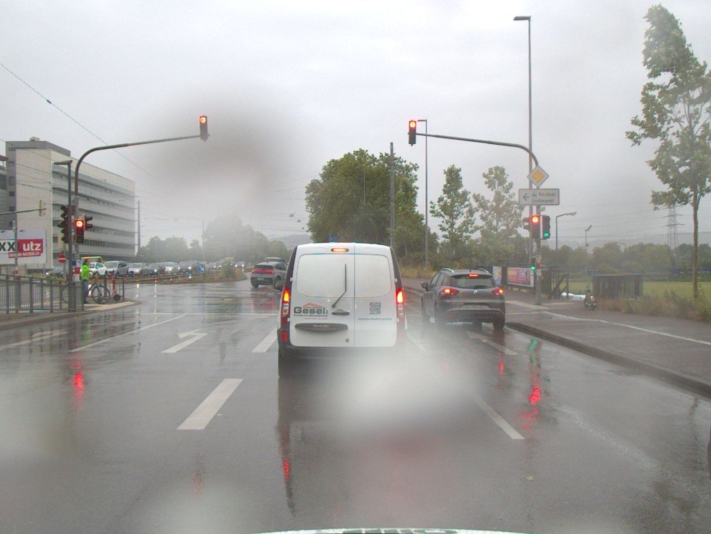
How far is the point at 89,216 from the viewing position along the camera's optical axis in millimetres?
26605

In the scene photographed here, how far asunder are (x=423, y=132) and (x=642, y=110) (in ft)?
27.8

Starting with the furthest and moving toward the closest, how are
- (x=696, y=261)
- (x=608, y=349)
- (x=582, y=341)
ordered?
(x=696, y=261), (x=582, y=341), (x=608, y=349)

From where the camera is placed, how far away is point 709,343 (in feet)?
41.1

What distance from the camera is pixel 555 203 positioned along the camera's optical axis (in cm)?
2672

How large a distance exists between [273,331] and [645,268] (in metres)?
20.1

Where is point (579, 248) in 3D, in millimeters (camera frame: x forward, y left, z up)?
(26499, -8304, 662)

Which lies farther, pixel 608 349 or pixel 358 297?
pixel 608 349

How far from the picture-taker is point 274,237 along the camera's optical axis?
943 cm

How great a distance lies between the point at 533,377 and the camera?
9.99 m

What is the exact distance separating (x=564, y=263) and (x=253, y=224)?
19.6 m

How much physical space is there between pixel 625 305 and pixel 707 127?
17.8 ft

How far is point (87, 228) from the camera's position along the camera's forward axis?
26437 mm

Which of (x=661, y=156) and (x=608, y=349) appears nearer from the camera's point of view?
(x=608, y=349)

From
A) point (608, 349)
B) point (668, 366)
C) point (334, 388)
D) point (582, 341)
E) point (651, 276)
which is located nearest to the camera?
point (334, 388)

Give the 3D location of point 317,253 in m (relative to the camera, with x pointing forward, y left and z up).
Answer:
(9.44, 0.49, 0.16)

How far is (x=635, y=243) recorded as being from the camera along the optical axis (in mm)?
25912

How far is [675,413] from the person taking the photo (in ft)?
24.7

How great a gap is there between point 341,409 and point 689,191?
53.3ft

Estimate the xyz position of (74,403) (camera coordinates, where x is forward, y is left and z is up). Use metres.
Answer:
(7.78, 3.03, -1.40)

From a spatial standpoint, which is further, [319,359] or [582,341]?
[582,341]

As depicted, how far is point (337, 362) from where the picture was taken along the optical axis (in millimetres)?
9260

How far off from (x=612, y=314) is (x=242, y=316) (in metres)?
14.0
